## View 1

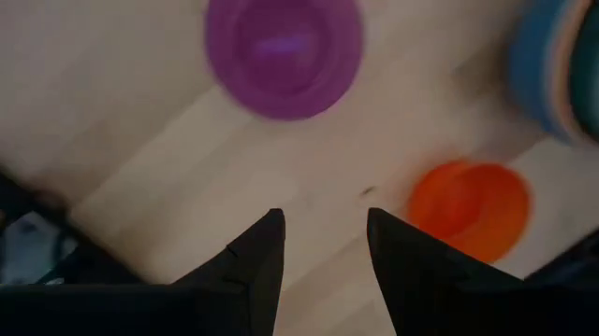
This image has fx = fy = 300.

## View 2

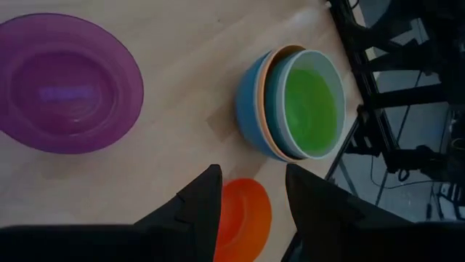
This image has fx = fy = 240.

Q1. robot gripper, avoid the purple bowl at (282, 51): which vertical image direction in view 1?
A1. Down.

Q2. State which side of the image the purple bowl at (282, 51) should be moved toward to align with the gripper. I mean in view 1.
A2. Right.

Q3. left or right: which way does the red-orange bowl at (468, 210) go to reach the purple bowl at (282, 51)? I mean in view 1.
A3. Left.

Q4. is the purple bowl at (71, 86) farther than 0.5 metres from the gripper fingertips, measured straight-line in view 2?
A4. No.

